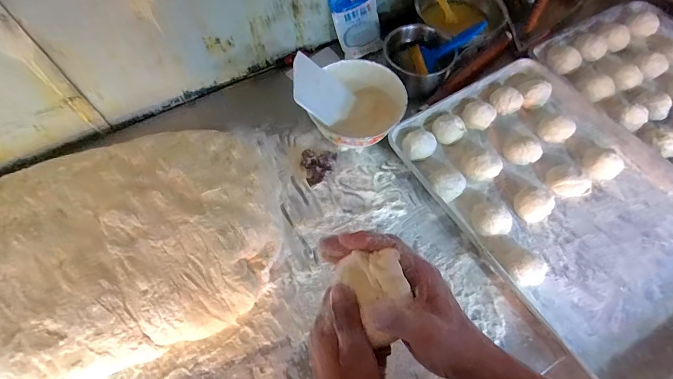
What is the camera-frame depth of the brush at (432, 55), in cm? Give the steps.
Opposite edges: (410, 53), (487, 25)
Actual span across the line of sight ≈ 17.7 cm
Apparent span = √((487 - 410)² + (53 - 25)²) = 82 px
Focal length ≈ 370 px
Depth = focal length × actual span / apparent span = 370 × 17.7 / 82 = 79.9 cm
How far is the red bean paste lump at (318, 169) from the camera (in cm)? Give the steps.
Opposite edges: (310, 149), (310, 186)
Actual span across the line of sight ≈ 7.5 cm
Apparent span = 186 - 149 = 37 px
Depth = focal length × actual span / apparent span = 370 × 7.5 / 37 = 75.0 cm
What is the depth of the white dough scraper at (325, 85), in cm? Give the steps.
Opposite edges: (293, 62), (352, 106)
Actual span across the line of sight ≈ 14.8 cm
Apparent span = √((352 - 293)² + (106 - 62)²) = 74 px
Depth = focal length × actual span / apparent span = 370 × 14.8 / 74 = 74.0 cm
